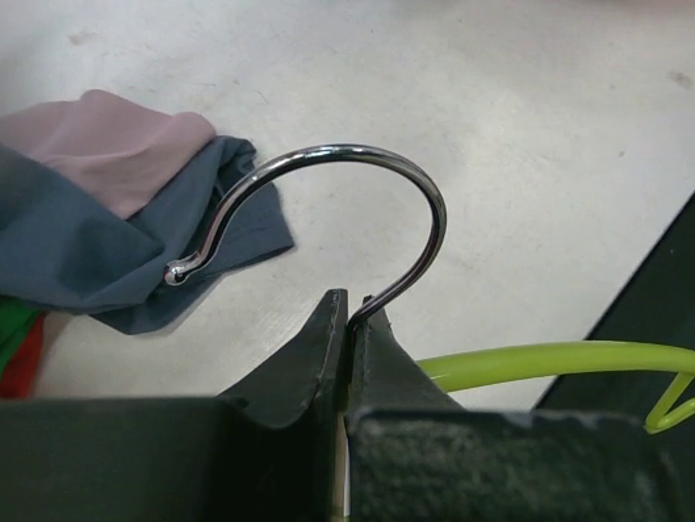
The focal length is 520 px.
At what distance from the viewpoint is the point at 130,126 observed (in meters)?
0.340

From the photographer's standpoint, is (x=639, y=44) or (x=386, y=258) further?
(x=639, y=44)

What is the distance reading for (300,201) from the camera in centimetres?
36.8

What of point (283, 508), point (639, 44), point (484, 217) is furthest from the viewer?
point (639, 44)

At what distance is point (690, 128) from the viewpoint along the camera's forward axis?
1.225 ft

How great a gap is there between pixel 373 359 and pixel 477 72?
0.354 m

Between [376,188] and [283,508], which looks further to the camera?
[376,188]

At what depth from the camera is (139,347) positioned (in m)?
0.344

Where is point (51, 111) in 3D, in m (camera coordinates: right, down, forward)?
(-0.200, -0.102, 0.354)

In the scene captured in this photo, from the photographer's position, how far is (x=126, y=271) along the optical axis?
1.017 feet

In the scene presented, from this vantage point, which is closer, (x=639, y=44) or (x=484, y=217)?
(x=484, y=217)

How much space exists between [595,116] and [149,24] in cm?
36.0

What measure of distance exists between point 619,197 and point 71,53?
0.435 meters

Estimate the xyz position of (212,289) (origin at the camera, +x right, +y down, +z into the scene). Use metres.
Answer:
(-0.091, 0.019, 0.352)

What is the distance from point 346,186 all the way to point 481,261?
10.9 cm

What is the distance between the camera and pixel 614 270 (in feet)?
1.133

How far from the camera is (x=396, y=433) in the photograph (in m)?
0.032

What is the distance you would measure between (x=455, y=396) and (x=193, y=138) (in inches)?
9.26

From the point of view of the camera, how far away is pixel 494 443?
0.031m

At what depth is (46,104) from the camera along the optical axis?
35.9 centimetres

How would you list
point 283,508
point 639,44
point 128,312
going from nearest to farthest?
point 283,508, point 128,312, point 639,44

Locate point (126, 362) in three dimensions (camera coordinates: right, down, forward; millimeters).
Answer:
(-143, 65, 342)

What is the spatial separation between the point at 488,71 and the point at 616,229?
0.154 m
